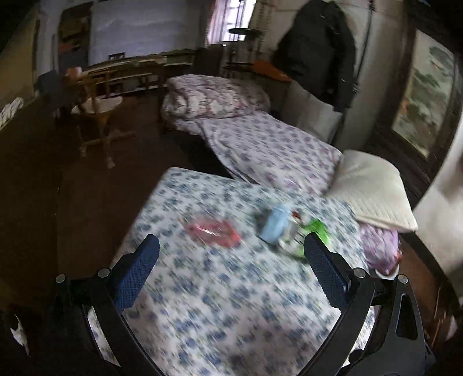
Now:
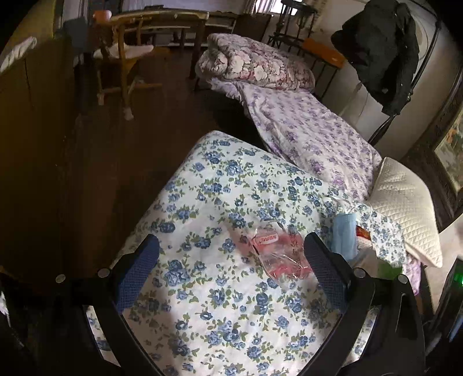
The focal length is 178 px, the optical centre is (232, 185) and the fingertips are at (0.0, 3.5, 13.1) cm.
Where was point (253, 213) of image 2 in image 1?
[199, 213]
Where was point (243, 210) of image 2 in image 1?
[192, 212]
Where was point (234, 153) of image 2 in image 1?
[185, 179]
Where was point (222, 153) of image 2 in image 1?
[176, 181]
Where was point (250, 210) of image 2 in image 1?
[196, 212]
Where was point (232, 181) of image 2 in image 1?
[184, 196]
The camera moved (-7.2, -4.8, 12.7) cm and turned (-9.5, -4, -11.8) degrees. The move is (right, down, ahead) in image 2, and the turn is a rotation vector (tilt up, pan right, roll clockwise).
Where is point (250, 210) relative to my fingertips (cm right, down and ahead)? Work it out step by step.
Same point in image 1: (196, 212)
Lens distortion: small
Without the rotation = (196, 212) rotated by (9.5, 4, 11.8) degrees = (207, 176)
Disparity in x = 207 − 250 = -43 px
Pixels from centre = 207 − 232 = -25 px
Depth = (focal length × move right − pixels from centre × move ahead) / disparity = (178 × (-7.2) − (-25) × 12.7) / (-43) = (-1281.6 − (-317.5)) / (-43) = -964.1 / (-43) = 22.4 cm
Right of the camera = (x − centre x) × depth / focal length = (250 − 232) × 22.4 / 178 = 2.3 cm
Down from the camera = (y − centre y) × depth / focal length = (210 − 185) × 22.4 / 178 = 3.1 cm
From the fingertips = (right, down, depth) − fingertips = (2.3, 3.1, 22.4) − (0.0, 3.5, 13.1) = (2.3, -0.4, 9.3) cm
Is that point where the fingertips would close? no
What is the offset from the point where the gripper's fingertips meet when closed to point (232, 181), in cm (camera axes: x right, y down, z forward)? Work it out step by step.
Same point in image 1: (184, 196)
Lens distortion: too large to triangulate
Depth by eye ≈ 23.5 cm
Right of the camera = (x − centre x) × depth / focal length = (232 − 232) × 23.5 / 178 = 0.0 cm
Down from the camera = (y − centre y) × depth / focal length = (181 − 185) × 23.5 / 178 = -0.5 cm
From the fingertips = (right, down, depth) − fingertips = (0.0, -0.5, 23.5) − (0.0, 3.5, 13.1) = (0.0, -4.0, 10.4) cm
Is that point where the fingertips would close? no
